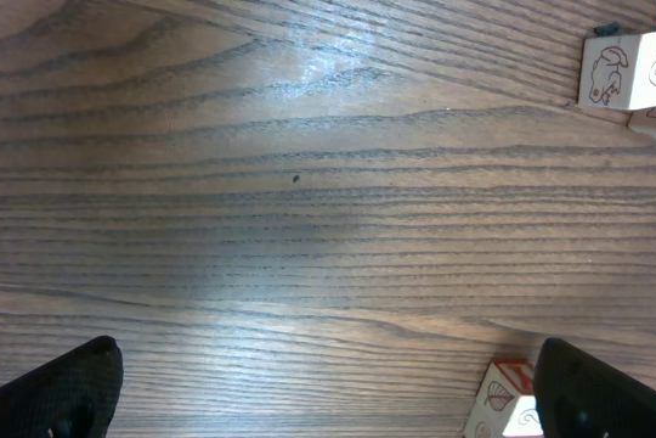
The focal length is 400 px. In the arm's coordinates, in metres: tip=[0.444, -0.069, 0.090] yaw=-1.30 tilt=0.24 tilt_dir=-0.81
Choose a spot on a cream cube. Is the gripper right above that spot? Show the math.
Cream cube: pixel (638, 73)
Spot straight below the gripper: (276, 223)
Gap right in the image ~ 0.148 m
Gap up in the image ~ 0.068 m
Image right, in the arm's axes = (cos(yaw), sin(yaw)) = (cos(-1.30), sin(-1.30)) = (0.267, -0.964)
Image up, in the arm's axes = (-sin(yaw), cos(yaw)) = (0.964, 0.267)
Move = gap right * image right + gap up * image up = 0.148 * (0.267, -0.964) + 0.068 * (0.964, 0.267) = (0.105, -0.125) m
New position = tip + move = (0.444, -0.069) + (0.105, -0.125) = (0.549, -0.194) m
Length of the move = sqrt(0.105**2 + (-0.125)**2) = 0.163 m
Lined up (within 0.02 m)? 0.163 >= 0.02, so no
